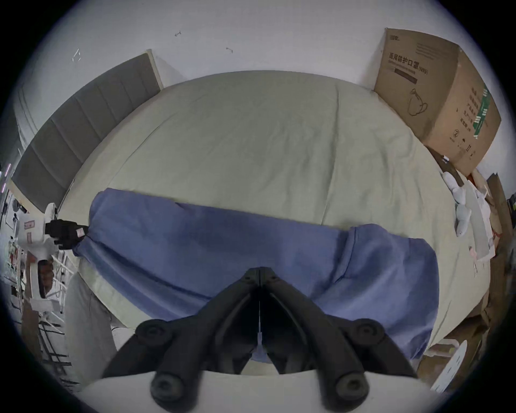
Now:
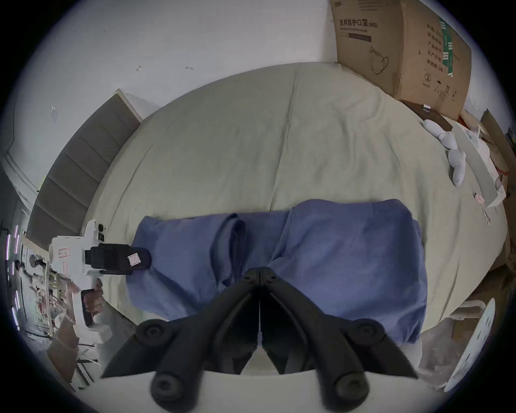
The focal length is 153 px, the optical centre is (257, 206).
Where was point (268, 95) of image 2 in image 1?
[312, 101]
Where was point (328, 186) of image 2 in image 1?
[372, 213]
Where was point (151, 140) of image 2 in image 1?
[173, 109]
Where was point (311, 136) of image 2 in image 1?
[357, 158]
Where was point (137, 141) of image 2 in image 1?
[155, 107]
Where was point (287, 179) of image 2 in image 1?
[337, 195]
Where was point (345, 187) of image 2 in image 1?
[385, 218]
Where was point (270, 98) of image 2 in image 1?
[315, 106]
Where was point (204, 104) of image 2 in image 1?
[240, 89]
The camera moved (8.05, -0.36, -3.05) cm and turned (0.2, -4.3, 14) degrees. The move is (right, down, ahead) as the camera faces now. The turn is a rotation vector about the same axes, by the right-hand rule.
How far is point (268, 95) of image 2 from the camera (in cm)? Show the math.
In image 1: (312, 101)
Lens distortion: too large to triangulate
Estimated depth ≈ 40.2 cm
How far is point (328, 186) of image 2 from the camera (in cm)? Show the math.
In image 1: (372, 213)
Lens distortion: too large to triangulate
Estimated depth ≈ 20.6 cm
